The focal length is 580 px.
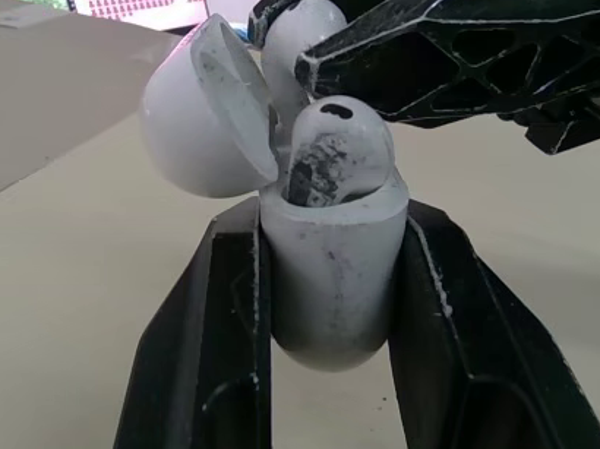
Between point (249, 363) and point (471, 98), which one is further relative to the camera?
point (471, 98)

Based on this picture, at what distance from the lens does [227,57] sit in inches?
2.89

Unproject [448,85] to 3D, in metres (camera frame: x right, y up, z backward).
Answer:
(0.024, 0.022, -0.091)

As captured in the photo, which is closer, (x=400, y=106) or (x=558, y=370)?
(x=558, y=370)

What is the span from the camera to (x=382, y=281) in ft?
0.256

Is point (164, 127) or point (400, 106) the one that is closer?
point (164, 127)

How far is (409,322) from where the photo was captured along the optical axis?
0.248ft

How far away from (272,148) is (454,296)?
0.094 feet

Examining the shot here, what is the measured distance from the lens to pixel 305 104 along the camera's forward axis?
0.089 meters

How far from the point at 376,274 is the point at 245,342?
2.1 cm

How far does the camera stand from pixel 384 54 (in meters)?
0.083

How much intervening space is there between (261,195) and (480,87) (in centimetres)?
4.2

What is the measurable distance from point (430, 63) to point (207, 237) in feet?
0.140

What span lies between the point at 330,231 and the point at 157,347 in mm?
24

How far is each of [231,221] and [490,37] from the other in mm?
48

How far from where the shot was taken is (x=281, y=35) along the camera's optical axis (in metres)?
0.088

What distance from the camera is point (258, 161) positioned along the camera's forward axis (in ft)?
0.222

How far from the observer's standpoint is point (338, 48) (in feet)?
0.268

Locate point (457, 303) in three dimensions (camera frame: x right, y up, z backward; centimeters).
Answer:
(1.8, -0.9, -6.8)

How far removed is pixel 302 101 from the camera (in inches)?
3.50

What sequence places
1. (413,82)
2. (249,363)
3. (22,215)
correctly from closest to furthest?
(249,363)
(413,82)
(22,215)

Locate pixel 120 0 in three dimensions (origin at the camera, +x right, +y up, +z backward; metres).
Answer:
(-0.306, 0.383, -0.944)

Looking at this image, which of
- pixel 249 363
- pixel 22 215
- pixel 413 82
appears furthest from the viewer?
pixel 22 215
